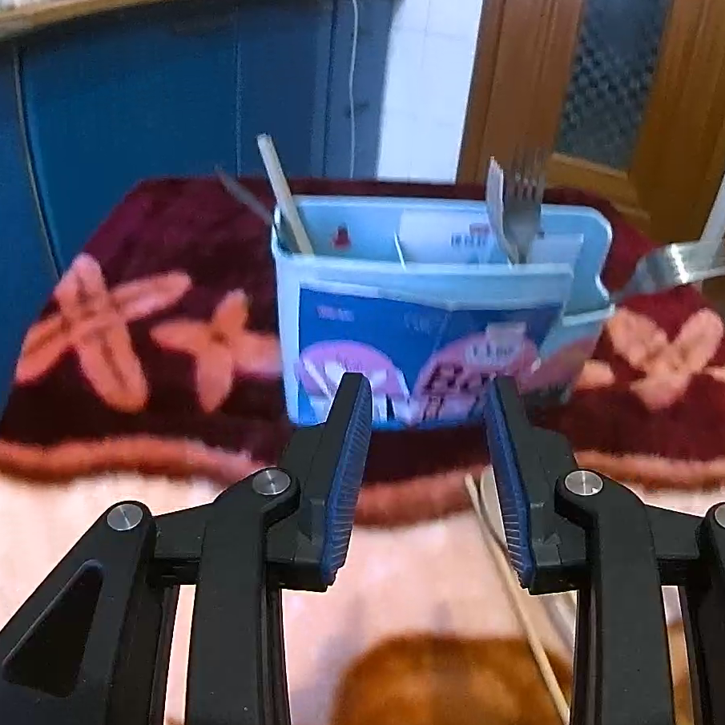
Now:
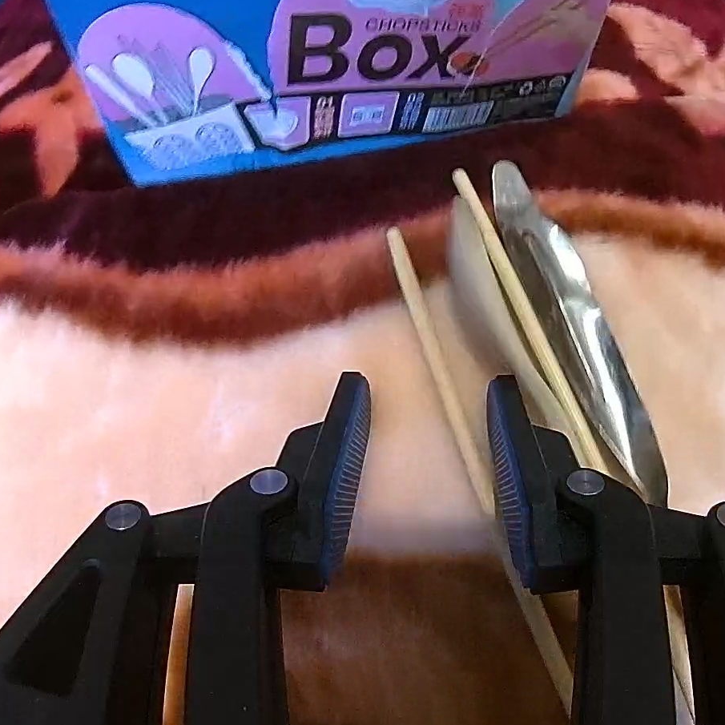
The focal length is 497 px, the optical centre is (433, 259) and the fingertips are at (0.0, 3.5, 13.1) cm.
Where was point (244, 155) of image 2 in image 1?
[380, 421]
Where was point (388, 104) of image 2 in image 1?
[469, 403]
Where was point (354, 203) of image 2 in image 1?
[447, 457]
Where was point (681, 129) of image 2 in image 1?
[637, 407]
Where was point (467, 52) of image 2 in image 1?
[517, 379]
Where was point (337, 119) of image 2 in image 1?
[440, 409]
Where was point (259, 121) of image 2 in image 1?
[397, 406]
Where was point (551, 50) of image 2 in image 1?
[561, 372]
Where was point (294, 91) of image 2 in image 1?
[422, 395]
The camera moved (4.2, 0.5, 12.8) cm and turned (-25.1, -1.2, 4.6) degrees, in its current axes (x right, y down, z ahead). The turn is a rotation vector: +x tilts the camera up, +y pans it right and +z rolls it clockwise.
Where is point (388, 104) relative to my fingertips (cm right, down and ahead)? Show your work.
Match in image 1: (469, 403)
Lens distortion: small
Corrected for the turn = (469, 403) rotated by (25.1, 1.2, -4.6) degrees = (481, 177)
Disparity in x = 481 - 388 = 93 px
Pixels from centre = 481 - 433 = 48 px
Depth = (focal length * move right - pixels from centre * move ahead) / disparity = (497 * 4.2 - 48 * 12.8) / 93 = (2087.4 - 614.4) / 93 = 1473 / 93 = 15.8 cm
Right of the camera ≈ -1.5 cm
Down from the camera ≈ -5.2 cm
Offset = (right, down, depth) - fingertips = (-1.5, -5.2, 15.8) - (0.0, 3.5, 13.1) = (-1.5, -8.7, 2.7) cm
Between the fingers? no
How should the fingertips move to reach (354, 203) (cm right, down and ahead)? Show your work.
Match in image 1: (447, 457)
Lens distortion: small
Corrected for the turn = (447, 457) rotated by (25.1, 1.2, -4.6) degrees = (463, 228)
Disparity in x = 463 - 354 = 109 px
Pixels from centre = 463 - 433 = 30 px
Depth = (focal length * move right - pixels from centre * move ahead) / disparity = (497 * 4.2 - 30 * 12.8) / 109 = (2087.4 - 384) / 109 = 1703.4 / 109 = 15.6 cm
Right of the camera = (x - centre x) * depth / focal length = (354 - 433) * 15.6 / 497 = -2.5 cm
Down from the camera = (y - centre y) * depth / focal length = (203 - 259) * 15.6 / 497 = -1.8 cm
Offset = (right, down, depth) - fingertips = (-2.5, -1.8, 15.6) - (0.0, 3.5, 13.1) = (-2.5, -5.3, 2.5) cm
Between the fingers? no
